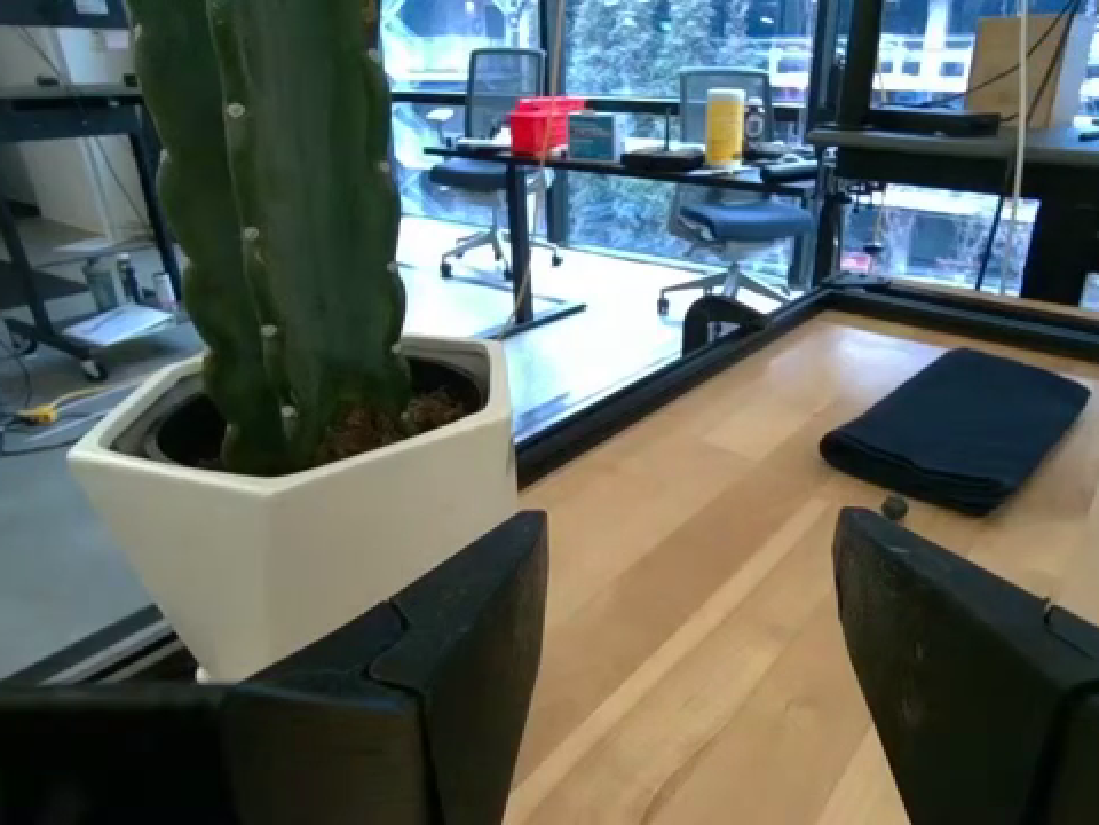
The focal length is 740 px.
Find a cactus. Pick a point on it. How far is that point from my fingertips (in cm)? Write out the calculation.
Where the fingertips would meet: pixel (695, 548), depth ≈ 11.0 cm
Cactus: pixel (262, 76), depth ≈ 19.5 cm
Forward = object depth - fingertip depth = 19.5 - 11.0 = 8.5 cm
Right of the fingertips ≈ -10.7 cm
Down from the fingertips ≈ -11.0 cm
Distance = √(forward² + right² + down²) = √(8.5² + (-10.7)² + (-11.0)²) = 17.5 cm
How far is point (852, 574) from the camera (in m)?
0.097
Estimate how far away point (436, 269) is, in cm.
357.1
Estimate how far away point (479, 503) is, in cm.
25.9
